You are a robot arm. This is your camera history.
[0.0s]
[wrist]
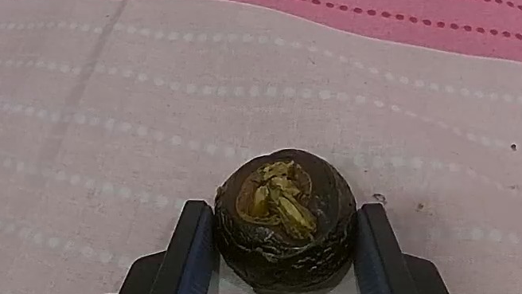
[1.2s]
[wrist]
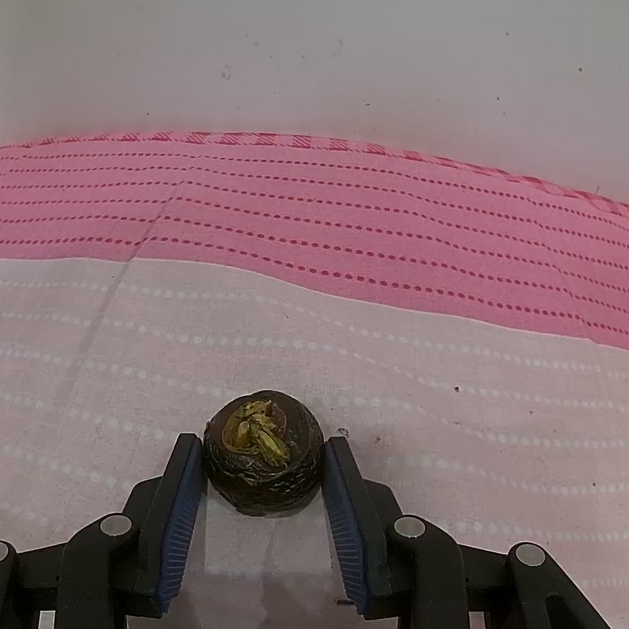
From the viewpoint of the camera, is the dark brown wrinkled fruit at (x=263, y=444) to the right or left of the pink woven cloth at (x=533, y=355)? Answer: left
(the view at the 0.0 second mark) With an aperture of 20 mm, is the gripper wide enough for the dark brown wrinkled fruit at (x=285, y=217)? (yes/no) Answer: No
